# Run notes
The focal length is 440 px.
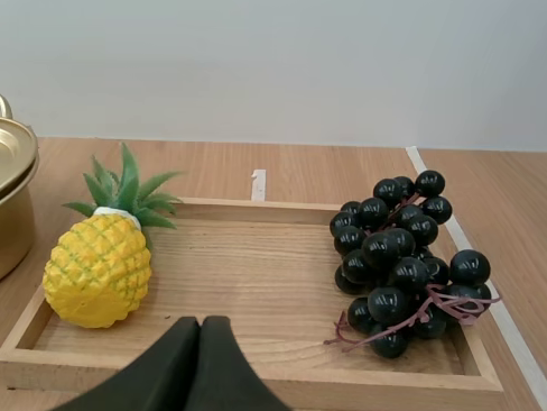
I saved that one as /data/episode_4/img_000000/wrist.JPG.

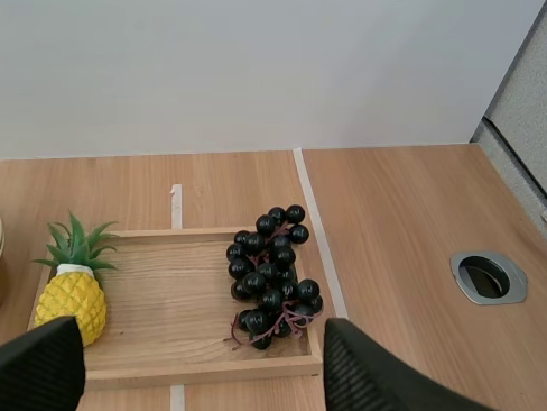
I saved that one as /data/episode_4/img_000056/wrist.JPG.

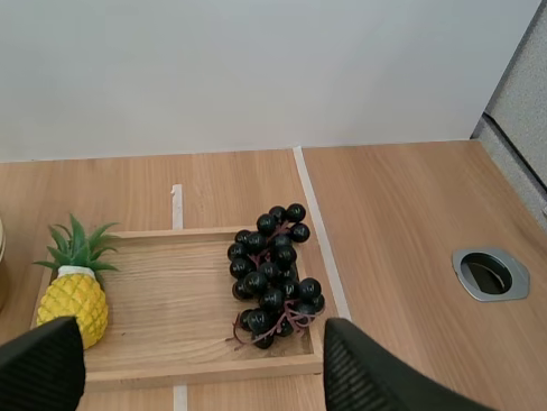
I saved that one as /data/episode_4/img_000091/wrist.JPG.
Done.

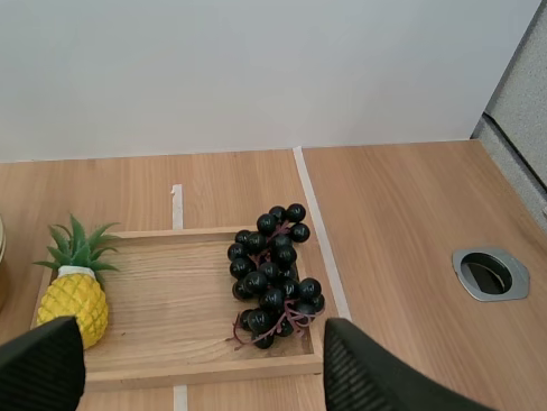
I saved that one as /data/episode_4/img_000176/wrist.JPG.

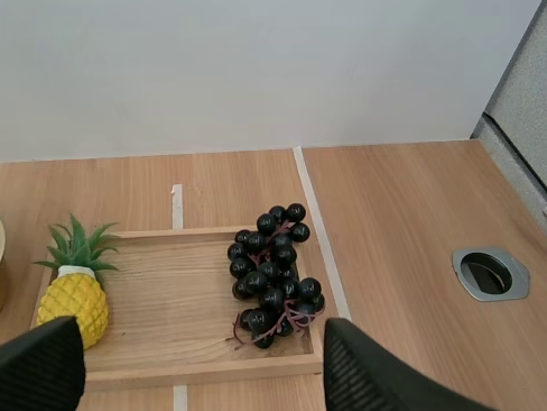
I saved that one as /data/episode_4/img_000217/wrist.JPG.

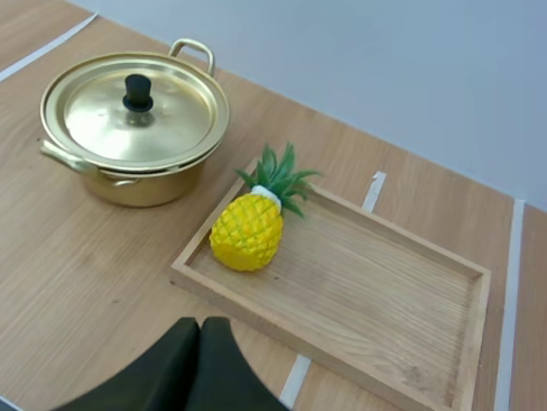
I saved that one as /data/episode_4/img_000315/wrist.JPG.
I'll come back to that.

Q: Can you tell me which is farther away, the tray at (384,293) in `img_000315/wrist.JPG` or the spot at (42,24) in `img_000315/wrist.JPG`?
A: That's the spot at (42,24) in `img_000315/wrist.JPG`.
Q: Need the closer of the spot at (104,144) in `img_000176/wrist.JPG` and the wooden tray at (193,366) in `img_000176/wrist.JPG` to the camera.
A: the wooden tray at (193,366) in `img_000176/wrist.JPG`
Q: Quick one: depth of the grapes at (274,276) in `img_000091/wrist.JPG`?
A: The grapes at (274,276) in `img_000091/wrist.JPG` sits about 15.7 inches away.
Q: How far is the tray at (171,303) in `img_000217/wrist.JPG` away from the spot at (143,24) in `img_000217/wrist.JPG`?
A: I'd say 11.3 inches.
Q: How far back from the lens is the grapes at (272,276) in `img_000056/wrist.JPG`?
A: Roughly 15.7 inches.
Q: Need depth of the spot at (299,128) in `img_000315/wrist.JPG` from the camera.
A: The depth is 21.4 inches.
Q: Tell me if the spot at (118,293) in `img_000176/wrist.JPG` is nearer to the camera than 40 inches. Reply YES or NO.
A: YES.
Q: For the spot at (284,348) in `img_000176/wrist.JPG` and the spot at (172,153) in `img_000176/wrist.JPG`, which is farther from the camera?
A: The more distant is the spot at (172,153) in `img_000176/wrist.JPG`.
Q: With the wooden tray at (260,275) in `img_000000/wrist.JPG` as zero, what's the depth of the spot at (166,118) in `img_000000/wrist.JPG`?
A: By about 6.7 inches.
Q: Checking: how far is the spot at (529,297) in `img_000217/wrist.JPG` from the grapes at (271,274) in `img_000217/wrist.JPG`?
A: Roughly 11.2 inches.
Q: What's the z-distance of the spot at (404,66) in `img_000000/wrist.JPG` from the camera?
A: Its depth is about 17.3 inches.
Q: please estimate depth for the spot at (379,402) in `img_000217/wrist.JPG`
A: Around 3.1 inches.
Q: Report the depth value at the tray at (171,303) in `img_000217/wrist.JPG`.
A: About 16.7 inches from the camera.
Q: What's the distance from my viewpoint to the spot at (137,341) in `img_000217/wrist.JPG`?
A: It's 15.5 inches away.
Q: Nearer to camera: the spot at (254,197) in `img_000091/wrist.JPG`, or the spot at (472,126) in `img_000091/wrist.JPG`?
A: The spot at (254,197) in `img_000091/wrist.JPG`, I think.
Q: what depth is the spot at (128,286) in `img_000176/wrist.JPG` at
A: Depth: 17.0 inches.
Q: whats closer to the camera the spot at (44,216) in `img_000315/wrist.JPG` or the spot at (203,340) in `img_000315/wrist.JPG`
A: Should be the spot at (203,340) in `img_000315/wrist.JPG`.
